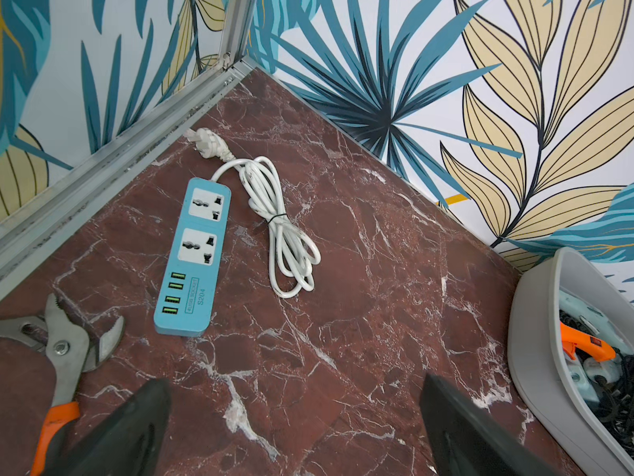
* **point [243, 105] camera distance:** 422mm
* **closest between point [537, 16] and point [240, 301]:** Point [240, 301]
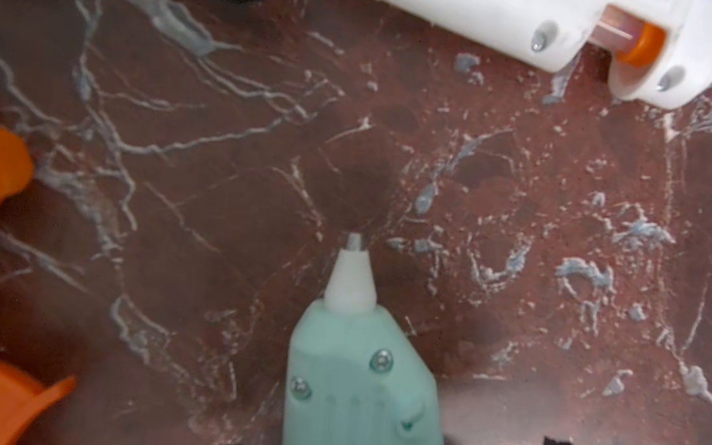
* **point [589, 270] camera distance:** 115mm
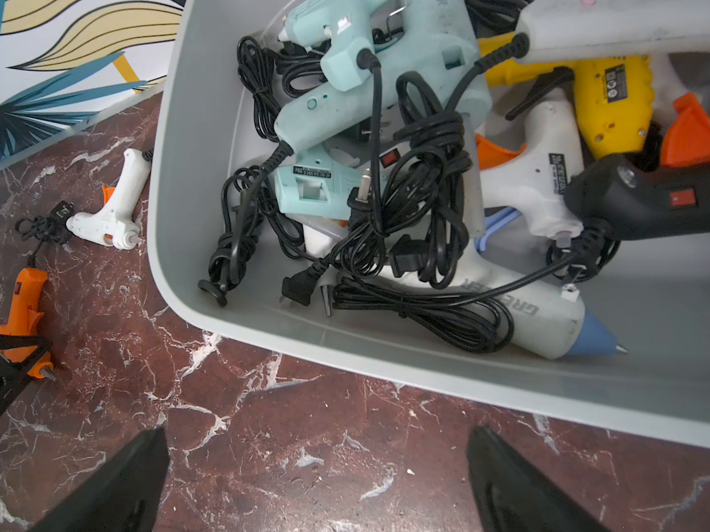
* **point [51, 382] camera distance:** 352mm
